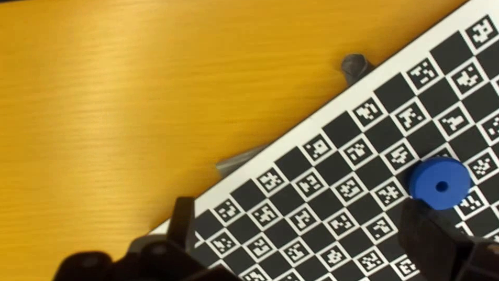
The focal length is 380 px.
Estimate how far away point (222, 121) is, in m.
0.288
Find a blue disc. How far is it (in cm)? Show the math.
Location: (440, 181)
Edge pixels: (415, 168), (465, 195)
Apparent span = sqrt((465 - 415)**2 + (195 - 168)**2) = 57 px
Physical span ~ 3.8 cm
Depth = focal length * physical span / apparent span = 380 * 3.8 / 57 = 25.3 cm
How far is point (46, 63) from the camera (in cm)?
29.2
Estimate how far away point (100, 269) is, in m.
0.104
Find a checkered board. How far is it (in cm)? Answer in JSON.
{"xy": [458, 99], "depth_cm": 25.0}
